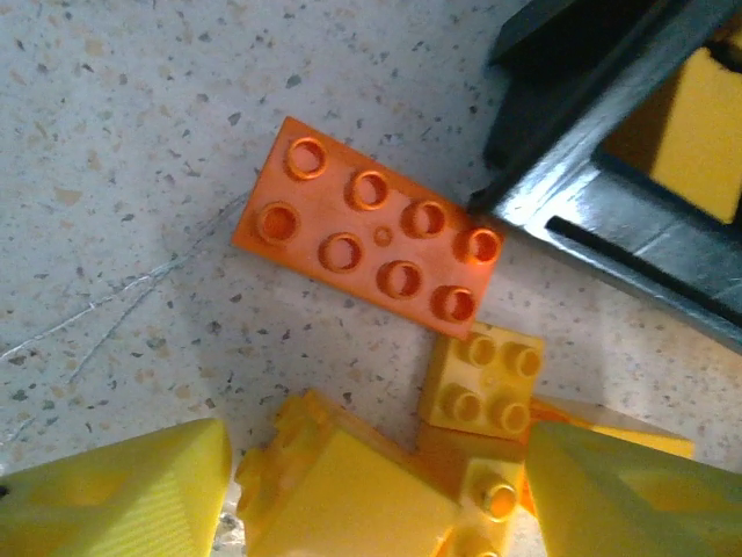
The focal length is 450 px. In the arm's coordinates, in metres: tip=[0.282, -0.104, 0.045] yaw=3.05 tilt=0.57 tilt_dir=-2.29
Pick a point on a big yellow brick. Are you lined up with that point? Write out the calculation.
Big yellow brick: pixel (348, 499)
Going straight down, the gripper lands at: (370, 437)
Gap right in the image ≈ -0.006 m
Gap up in the image ≈ -0.014 m
Image right, in the arm's axes = (cos(yaw), sin(yaw)) = (cos(3.05), sin(3.05)) = (-0.996, 0.091)
Image up, in the arm's axes = (-sin(yaw), cos(yaw)) = (-0.091, -0.996)
Move = gap right * image right + gap up * image up = -0.006 * (-0.996, 0.091) + (-0.014) * (-0.091, -0.996) = (0.007, 0.013) m
New position = tip + move = (0.282, -0.104) + (0.007, 0.013) = (0.289, -0.091) m
Distance to move = sqrt(0.007^2 + 0.013^2) = 0.015 m
Lined up (within 0.02 m)? 0.015 < 0.02, so yes
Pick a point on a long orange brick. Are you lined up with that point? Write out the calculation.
Long orange brick: pixel (369, 232)
Going straight down, the gripper lands at: (370, 437)
Gap right in the image ≈ 0.003 m
Gap up in the image ≈ 0.044 m
Image right, in the arm's axes = (cos(yaw), sin(yaw)) = (cos(3.05), sin(3.05)) = (-0.996, 0.091)
Image up, in the arm's axes = (-sin(yaw), cos(yaw)) = (-0.091, -0.996)
Move = gap right * image right + gap up * image up = 0.003 * (-0.996, 0.091) + 0.044 * (-0.091, -0.996) = (-0.007, -0.044) m
New position = tip + move = (0.282, -0.104) + (-0.007, -0.044) = (0.275, -0.148) m
Distance to move = sqrt((-0.007)^2 + (-0.044)^2) = 0.045 m
Lined up (within 0.02 m)? 0.045 >= 0.02, so no
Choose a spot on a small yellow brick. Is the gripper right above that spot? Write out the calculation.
Small yellow brick: pixel (481, 381)
Going straight down, the gripper lands at: (370, 437)
Gap right in the image ≈ 0.040 m
Gap up in the image ≈ 0.004 m
Image right, in the arm's axes = (cos(yaw), sin(yaw)) = (cos(3.05), sin(3.05)) = (-0.996, 0.091)
Image up, in the arm's axes = (-sin(yaw), cos(yaw)) = (-0.091, -0.996)
Move = gap right * image right + gap up * image up = 0.040 * (-0.996, 0.091) + 0.004 * (-0.091, -0.996) = (-0.040, 0.000) m
New position = tip + move = (0.282, -0.104) + (-0.040, 0.000) = (0.242, -0.104) m
Distance to move = sqrt((-0.040)^2 + 0.000^2) = 0.040 m
Lined up (within 0.02 m)? 0.040 >= 0.02, so no
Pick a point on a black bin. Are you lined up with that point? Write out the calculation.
Black bin: pixel (603, 197)
Going straight down, the gripper lands at: (370, 437)
Gap right in the image ≈ 0.051 m
Gap up in the image ≈ 0.052 m
Image right, in the arm's axes = (cos(yaw), sin(yaw)) = (cos(3.05), sin(3.05)) = (-0.996, 0.091)
Image up, in the arm's axes = (-sin(yaw), cos(yaw)) = (-0.091, -0.996)
Move = gap right * image right + gap up * image up = 0.051 * (-0.996, 0.091) + 0.052 * (-0.091, -0.996) = (-0.056, -0.047) m
New position = tip + move = (0.282, -0.104) + (-0.056, -0.047) = (0.226, -0.151) m
Distance to move = sqrt((-0.056)^2 + (-0.047)^2) = 0.073 m
Lined up (within 0.02 m)? 0.073 >= 0.02, so no
